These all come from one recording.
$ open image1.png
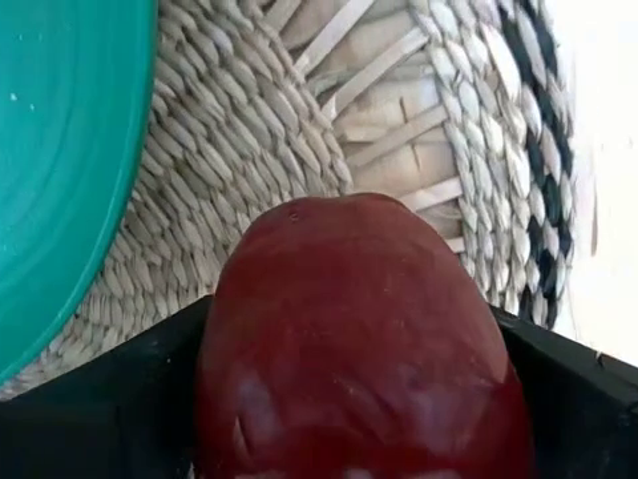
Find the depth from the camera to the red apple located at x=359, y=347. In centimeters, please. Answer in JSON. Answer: {"value_cm": 6.2}
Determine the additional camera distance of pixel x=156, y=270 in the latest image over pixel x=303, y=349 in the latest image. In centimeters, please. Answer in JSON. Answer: {"value_cm": 7.8}
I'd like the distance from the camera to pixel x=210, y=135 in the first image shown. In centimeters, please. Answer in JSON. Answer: {"value_cm": 12.4}
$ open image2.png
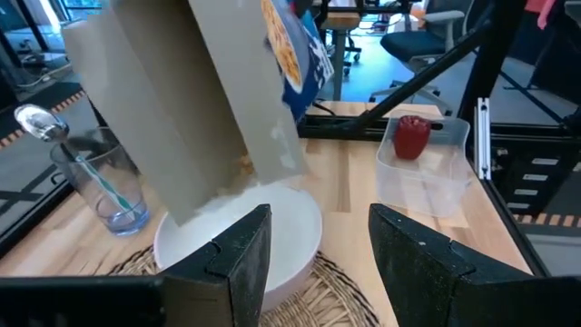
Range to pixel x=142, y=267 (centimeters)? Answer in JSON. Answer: {"value_cm": 39.5}
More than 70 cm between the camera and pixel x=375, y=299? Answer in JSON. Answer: {"value": false}
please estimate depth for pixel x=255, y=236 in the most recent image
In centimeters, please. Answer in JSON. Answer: {"value_cm": 7.9}
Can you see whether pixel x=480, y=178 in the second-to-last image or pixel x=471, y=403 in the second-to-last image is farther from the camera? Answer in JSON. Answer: {"value": "pixel x=480, y=178 in the second-to-last image"}
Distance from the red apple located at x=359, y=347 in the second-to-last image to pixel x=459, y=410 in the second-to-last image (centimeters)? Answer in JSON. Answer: {"value_cm": 1.7}
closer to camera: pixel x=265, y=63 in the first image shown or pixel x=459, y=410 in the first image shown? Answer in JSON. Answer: {"value": "pixel x=459, y=410 in the first image shown"}
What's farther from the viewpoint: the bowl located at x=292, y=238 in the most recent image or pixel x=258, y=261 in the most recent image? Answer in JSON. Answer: {"value": "bowl located at x=292, y=238 in the most recent image"}
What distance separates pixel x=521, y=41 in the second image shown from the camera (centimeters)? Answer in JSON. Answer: {"value_cm": 337.9}
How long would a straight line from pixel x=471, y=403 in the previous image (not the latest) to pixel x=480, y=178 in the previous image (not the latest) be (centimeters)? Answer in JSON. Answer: {"value_cm": 7.4}
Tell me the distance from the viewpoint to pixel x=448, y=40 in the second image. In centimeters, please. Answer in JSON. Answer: {"value_cm": 216.1}
